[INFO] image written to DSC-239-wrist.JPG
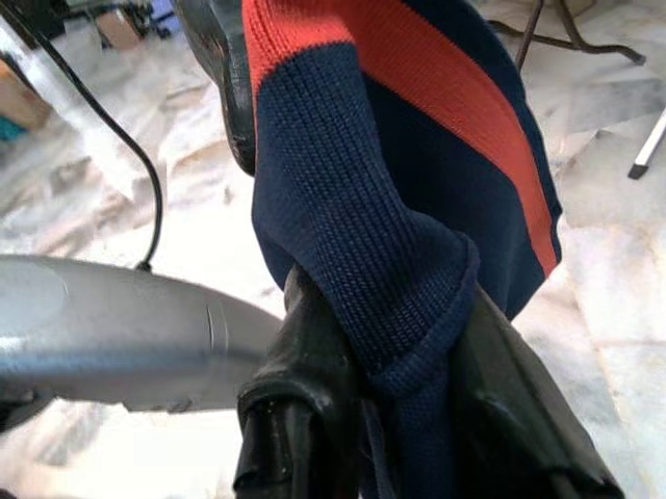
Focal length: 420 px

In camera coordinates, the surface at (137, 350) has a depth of 25.2 cm.
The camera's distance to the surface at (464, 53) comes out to 10.2 cm.
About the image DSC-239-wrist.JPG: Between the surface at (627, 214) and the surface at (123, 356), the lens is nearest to the surface at (123, 356).
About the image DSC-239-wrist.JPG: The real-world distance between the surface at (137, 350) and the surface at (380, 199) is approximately 24.0 cm.
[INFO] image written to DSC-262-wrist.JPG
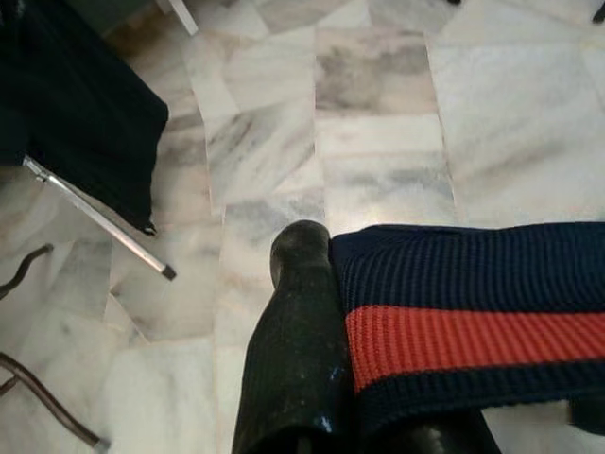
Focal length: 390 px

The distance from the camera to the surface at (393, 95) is 93.8 cm.
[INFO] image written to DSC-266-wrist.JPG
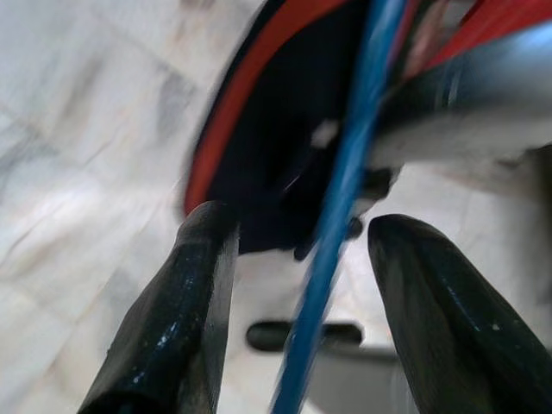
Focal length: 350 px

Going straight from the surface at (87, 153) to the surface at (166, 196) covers 18.9 cm.
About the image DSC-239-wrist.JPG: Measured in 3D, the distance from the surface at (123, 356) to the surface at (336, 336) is 23.1 cm.
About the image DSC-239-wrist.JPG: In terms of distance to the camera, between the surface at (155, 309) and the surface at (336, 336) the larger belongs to the surface at (155, 309).
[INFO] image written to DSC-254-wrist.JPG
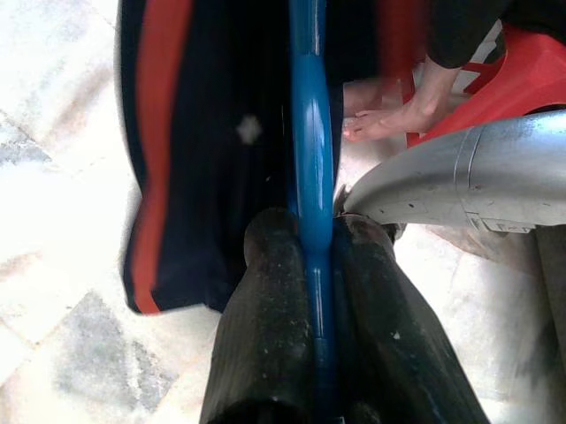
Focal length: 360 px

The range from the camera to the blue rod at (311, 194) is 8.0 cm.
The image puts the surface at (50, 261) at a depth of 66.0 cm.
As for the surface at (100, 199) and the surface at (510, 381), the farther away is the surface at (510, 381).
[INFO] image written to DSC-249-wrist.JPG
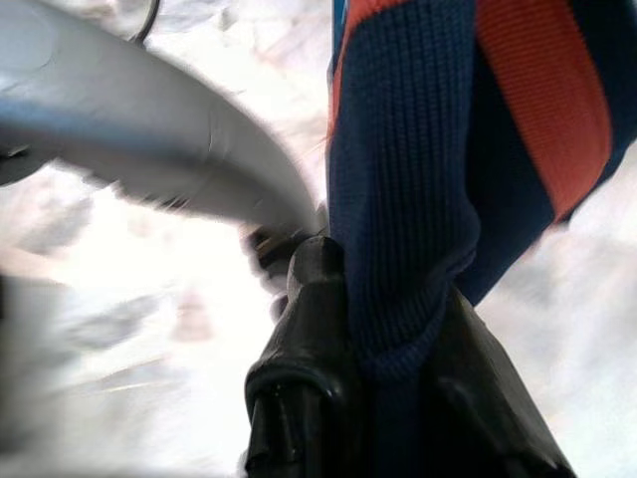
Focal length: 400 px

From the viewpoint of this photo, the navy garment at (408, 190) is 5.7 cm away.
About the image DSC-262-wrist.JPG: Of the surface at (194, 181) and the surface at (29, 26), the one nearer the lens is the surface at (29, 26).
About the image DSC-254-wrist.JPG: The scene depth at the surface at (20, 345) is 61.6 cm.
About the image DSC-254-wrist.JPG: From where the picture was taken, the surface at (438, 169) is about 34.3 cm away.
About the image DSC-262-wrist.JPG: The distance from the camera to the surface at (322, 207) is 85.8 cm.
